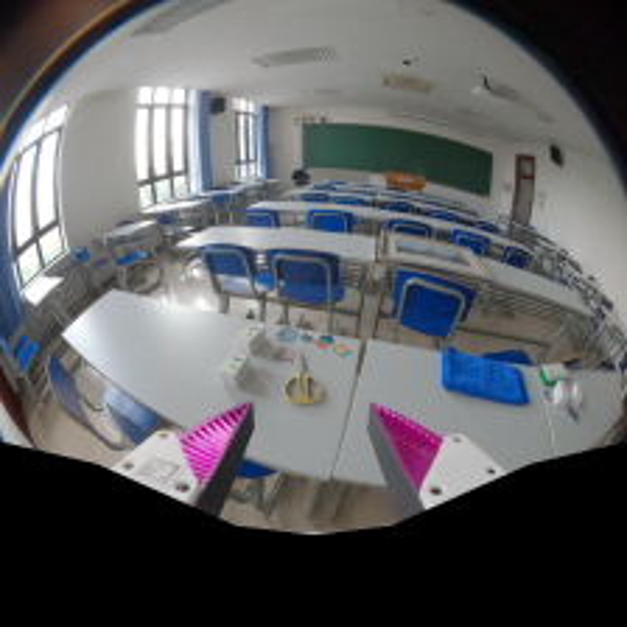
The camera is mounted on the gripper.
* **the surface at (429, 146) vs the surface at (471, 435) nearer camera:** The surface at (471, 435).
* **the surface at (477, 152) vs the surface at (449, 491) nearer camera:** The surface at (449, 491).
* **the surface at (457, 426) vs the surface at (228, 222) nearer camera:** The surface at (457, 426).
